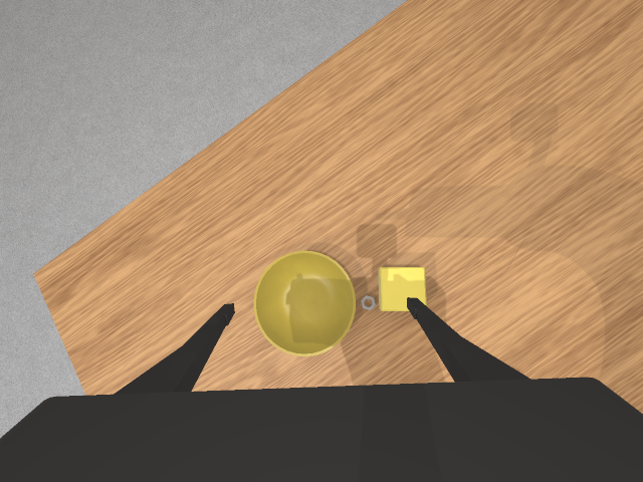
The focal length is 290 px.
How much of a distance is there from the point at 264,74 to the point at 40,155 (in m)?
1.033

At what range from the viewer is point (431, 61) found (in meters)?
0.409

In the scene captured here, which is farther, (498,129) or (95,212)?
(95,212)

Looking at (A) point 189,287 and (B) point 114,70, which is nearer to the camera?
(A) point 189,287

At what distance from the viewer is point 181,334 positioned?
39.2 centimetres

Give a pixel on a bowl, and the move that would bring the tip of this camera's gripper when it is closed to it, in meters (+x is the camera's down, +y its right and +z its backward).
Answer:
(304, 303), offset (0.043, -0.021, -0.201)

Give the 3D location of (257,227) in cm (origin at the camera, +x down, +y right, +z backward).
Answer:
(-1.9, -8.9, -40.3)

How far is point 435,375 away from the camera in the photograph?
341 mm

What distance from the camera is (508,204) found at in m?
0.362

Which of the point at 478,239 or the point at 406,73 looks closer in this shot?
the point at 478,239

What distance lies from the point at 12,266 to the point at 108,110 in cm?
74.6

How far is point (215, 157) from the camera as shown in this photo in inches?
16.96

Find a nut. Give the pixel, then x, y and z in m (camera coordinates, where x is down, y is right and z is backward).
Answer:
[365, 306], at (0.081, 0.054, -0.357)

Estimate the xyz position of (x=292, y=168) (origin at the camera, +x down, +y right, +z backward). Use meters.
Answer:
(-0.103, -0.041, -0.411)

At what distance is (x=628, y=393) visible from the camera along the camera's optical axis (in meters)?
0.313

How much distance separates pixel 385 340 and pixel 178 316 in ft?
0.912

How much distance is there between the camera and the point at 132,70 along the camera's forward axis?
126.2 centimetres

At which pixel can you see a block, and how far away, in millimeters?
[400,287], 317 millimeters

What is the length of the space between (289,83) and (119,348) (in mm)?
1080

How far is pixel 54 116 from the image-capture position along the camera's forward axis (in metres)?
1.278
